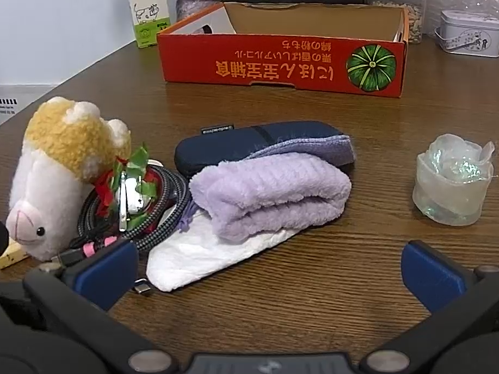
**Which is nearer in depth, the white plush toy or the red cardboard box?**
the white plush toy

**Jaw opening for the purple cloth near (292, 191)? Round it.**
5 centimeters

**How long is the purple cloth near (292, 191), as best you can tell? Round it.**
10 centimeters

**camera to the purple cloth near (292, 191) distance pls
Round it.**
25 centimeters

